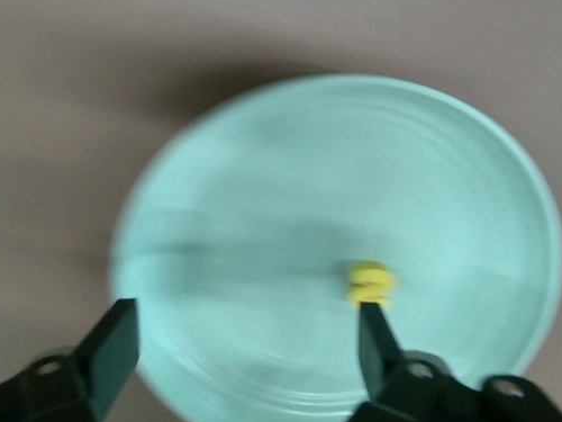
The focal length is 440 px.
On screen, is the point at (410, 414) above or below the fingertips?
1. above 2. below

2.

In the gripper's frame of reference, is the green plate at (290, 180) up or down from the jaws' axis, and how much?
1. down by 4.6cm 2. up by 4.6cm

2.

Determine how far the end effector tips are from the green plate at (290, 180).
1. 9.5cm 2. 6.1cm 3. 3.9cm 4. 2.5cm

2.

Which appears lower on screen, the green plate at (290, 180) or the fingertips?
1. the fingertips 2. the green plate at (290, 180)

1.

